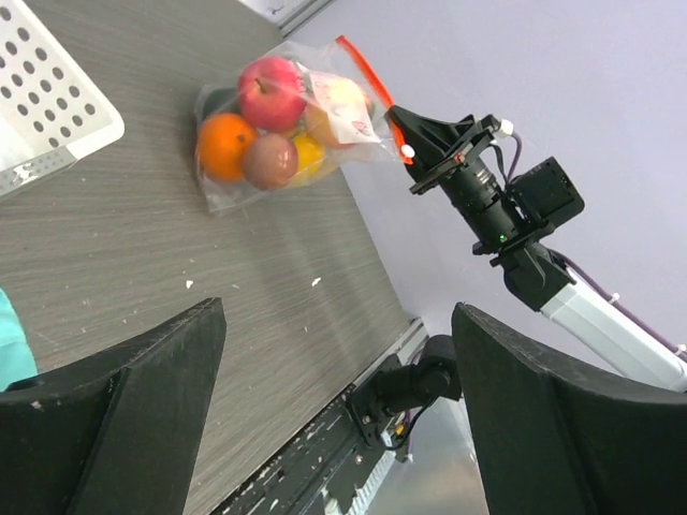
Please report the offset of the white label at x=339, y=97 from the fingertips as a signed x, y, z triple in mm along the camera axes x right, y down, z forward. -2, -191, 302
